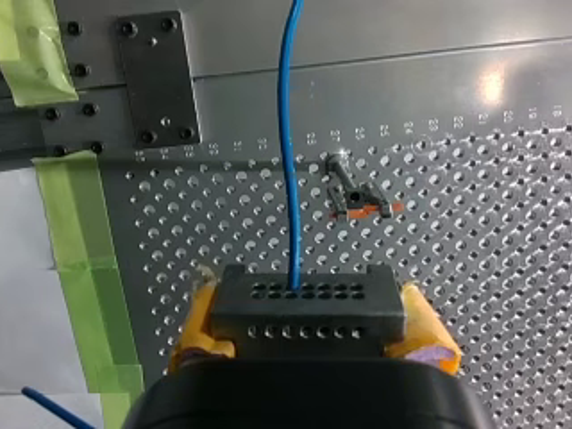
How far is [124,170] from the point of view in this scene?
0.444m

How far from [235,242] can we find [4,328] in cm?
21.8

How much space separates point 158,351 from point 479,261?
11.64 inches

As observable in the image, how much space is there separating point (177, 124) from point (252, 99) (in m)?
0.063

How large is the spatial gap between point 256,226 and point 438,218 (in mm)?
155

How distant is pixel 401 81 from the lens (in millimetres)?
428

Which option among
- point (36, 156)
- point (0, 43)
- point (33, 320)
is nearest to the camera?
point (0, 43)

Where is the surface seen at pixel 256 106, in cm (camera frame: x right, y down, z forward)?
(-2.4, -8.6, 43.4)

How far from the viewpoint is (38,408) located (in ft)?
1.636

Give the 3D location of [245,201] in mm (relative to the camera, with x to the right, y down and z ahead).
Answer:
(-34, -11, 454)

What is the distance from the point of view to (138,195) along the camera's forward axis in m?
0.449

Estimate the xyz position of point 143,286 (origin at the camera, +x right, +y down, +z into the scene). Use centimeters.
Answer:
(-12.3, 6.3, 46.8)

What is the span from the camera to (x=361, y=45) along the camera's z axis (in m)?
0.423

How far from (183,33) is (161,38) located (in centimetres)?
1.7

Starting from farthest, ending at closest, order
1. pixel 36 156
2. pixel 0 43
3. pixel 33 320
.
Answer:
pixel 33 320
pixel 36 156
pixel 0 43

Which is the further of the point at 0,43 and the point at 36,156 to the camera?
the point at 36,156

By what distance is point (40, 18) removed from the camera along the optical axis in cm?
41.4

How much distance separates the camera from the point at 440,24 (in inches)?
16.50

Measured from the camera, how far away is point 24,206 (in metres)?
0.452

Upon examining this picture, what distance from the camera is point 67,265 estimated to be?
46.3 centimetres

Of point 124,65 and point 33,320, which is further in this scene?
point 33,320

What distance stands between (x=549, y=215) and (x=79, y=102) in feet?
1.306

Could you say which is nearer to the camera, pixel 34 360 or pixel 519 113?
pixel 519 113
